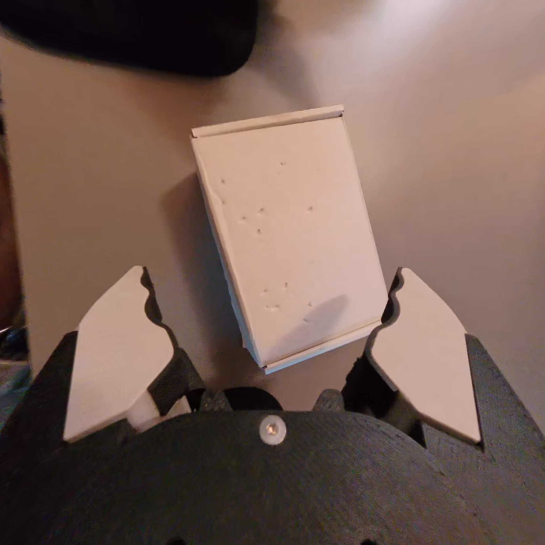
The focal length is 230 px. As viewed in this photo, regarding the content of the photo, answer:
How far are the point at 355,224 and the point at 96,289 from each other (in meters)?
0.20

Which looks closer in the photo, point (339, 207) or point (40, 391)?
point (40, 391)

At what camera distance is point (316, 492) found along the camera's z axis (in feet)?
0.14

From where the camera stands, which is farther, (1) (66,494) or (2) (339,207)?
(2) (339,207)

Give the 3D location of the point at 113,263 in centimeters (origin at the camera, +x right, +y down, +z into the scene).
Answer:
(-12.0, -0.7, 17.2)

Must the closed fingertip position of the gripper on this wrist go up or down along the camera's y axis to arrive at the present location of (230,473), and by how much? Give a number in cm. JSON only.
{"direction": "down", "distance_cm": 4.7}

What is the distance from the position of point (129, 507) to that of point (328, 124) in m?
0.19

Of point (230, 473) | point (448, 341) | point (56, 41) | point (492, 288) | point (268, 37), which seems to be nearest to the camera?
point (230, 473)

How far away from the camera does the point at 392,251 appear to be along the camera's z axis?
0.23m

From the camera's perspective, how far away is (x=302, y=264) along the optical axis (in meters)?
0.15

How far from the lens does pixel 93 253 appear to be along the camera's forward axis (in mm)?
169

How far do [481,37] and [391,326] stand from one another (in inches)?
14.98

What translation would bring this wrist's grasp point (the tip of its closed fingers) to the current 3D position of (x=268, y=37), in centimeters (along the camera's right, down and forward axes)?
(-0.4, -19.4, 5.2)

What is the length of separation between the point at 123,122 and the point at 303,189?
14.6 cm

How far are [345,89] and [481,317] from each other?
0.28 metres

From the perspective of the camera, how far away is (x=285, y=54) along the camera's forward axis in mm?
201

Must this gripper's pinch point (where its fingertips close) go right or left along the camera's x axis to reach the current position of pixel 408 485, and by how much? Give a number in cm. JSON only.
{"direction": "right", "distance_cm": 2.5}

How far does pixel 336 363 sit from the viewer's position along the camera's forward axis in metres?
0.22

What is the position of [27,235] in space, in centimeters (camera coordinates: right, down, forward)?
(-17.0, -2.6, 15.9)

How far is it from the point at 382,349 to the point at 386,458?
0.105 ft

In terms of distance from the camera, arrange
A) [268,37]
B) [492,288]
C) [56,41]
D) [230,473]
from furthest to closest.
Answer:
1. [492,288]
2. [268,37]
3. [56,41]
4. [230,473]

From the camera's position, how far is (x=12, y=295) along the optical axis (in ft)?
0.63

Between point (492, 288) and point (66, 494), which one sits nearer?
point (66, 494)

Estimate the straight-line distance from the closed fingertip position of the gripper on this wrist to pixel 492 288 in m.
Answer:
0.28

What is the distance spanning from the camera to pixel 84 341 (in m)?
0.07

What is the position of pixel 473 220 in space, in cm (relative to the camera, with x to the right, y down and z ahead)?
(22.4, -5.8, 25.4)

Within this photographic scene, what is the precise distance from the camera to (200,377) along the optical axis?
0.19 meters
